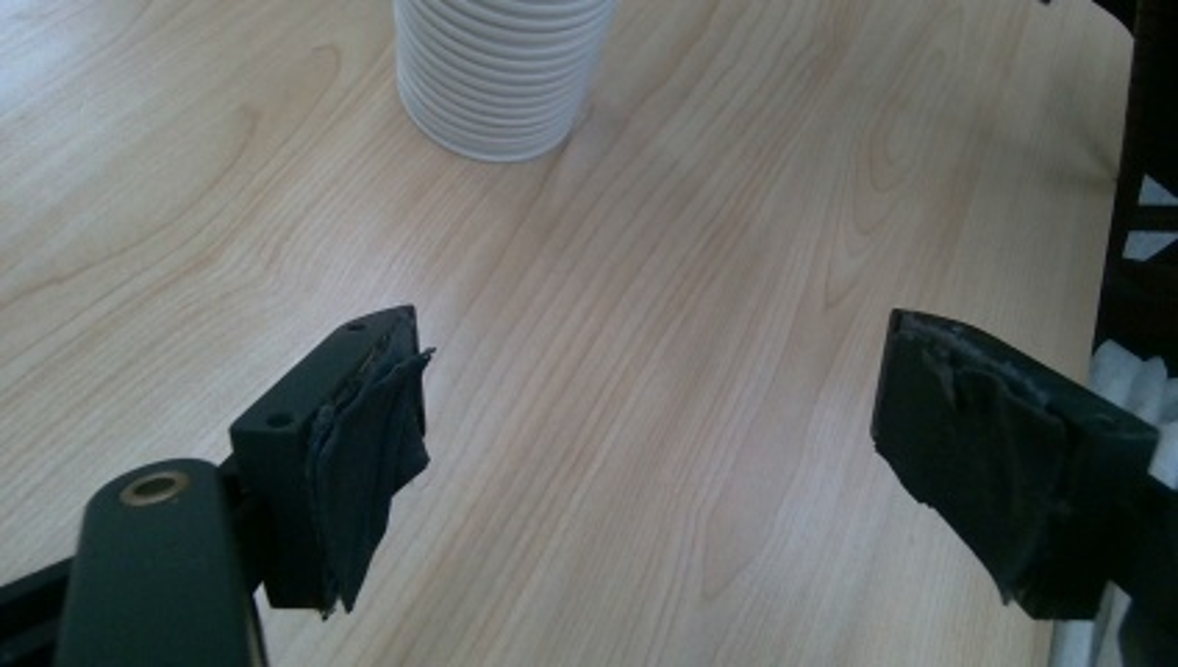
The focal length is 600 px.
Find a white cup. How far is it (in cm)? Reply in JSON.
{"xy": [495, 56], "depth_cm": 18.6}
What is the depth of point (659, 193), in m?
0.248
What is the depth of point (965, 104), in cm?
32.8
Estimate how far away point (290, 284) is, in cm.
19.5
